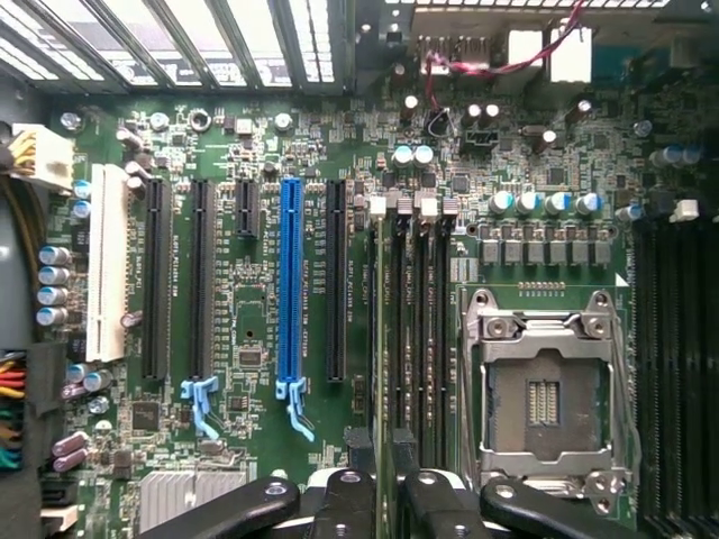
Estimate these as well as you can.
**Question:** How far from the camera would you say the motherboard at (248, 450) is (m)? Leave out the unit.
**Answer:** 0.201

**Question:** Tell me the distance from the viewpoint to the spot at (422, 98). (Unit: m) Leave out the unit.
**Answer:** 0.208

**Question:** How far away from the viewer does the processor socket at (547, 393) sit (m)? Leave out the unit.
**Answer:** 0.203

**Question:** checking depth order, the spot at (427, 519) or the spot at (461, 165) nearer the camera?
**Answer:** spot at (427, 519)

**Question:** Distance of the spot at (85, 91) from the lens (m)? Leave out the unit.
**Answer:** 0.206

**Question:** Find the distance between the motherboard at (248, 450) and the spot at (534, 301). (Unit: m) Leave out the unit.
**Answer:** 0.149

